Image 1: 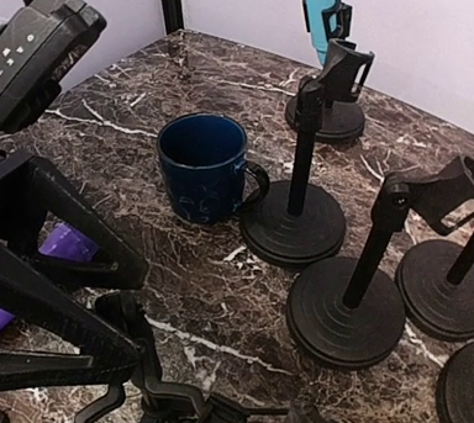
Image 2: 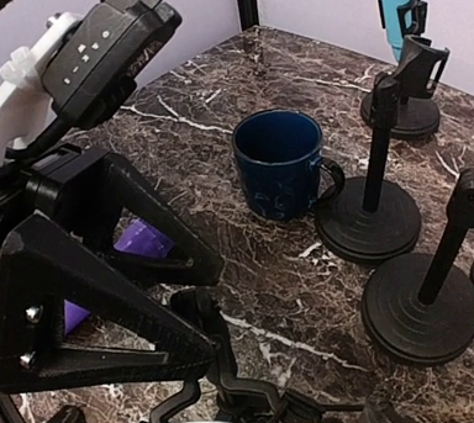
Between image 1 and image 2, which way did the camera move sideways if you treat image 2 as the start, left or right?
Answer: right
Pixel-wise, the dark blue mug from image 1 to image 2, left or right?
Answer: right
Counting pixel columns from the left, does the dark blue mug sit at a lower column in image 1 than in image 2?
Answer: yes
